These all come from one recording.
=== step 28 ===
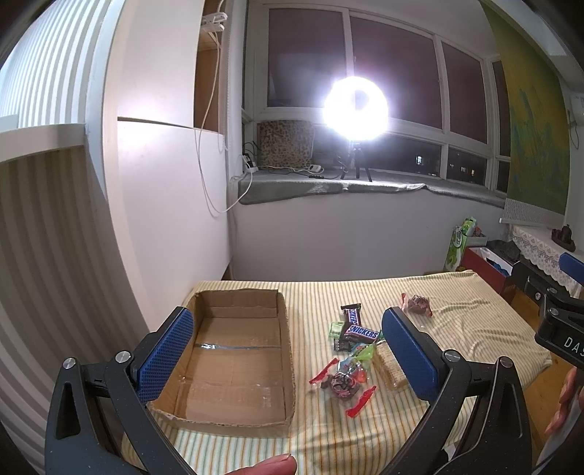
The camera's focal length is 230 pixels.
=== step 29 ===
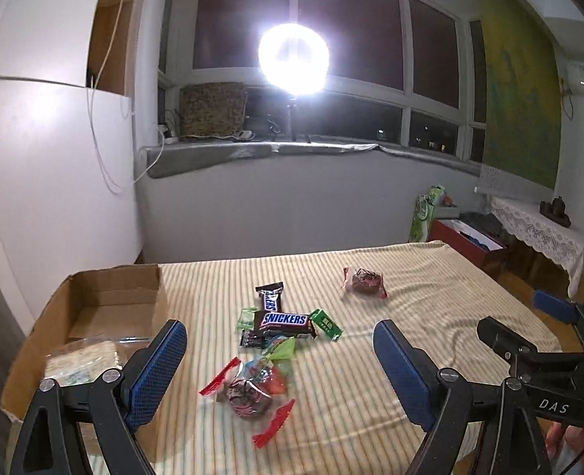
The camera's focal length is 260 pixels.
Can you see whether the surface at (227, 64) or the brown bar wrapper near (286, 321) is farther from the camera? The surface at (227, 64)
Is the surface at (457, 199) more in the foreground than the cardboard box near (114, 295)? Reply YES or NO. NO
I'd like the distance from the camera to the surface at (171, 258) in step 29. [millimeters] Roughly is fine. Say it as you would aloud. Eight hundred fifty-three millimetres
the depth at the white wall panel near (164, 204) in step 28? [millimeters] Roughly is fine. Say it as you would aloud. Three hundred eighty-nine millimetres
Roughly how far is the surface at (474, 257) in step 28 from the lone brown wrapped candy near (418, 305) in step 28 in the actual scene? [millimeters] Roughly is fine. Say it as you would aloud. Seven hundred one millimetres
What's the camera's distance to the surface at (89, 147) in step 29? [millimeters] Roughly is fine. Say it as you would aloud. Four hundred four millimetres
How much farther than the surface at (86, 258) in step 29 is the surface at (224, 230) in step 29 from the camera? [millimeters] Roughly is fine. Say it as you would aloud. Four hundred sixty-five millimetres
